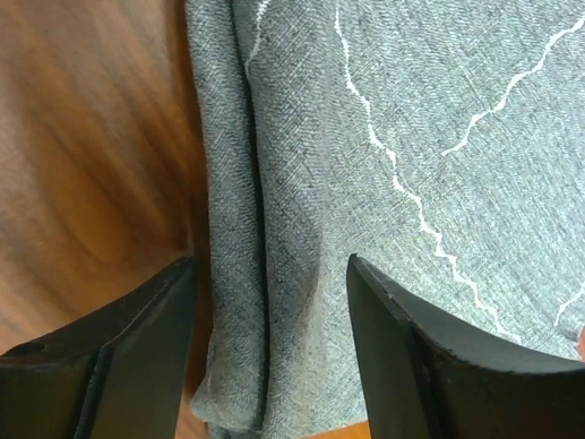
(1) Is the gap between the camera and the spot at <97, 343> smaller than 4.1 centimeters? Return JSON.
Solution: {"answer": false}
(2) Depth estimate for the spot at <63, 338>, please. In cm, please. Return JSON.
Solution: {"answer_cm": 8}
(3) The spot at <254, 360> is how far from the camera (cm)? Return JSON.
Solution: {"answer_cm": 15}
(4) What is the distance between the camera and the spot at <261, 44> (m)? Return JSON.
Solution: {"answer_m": 0.12}
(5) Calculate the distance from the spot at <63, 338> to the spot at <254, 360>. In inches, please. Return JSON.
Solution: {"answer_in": 3}
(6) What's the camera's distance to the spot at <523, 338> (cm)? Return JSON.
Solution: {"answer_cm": 24}
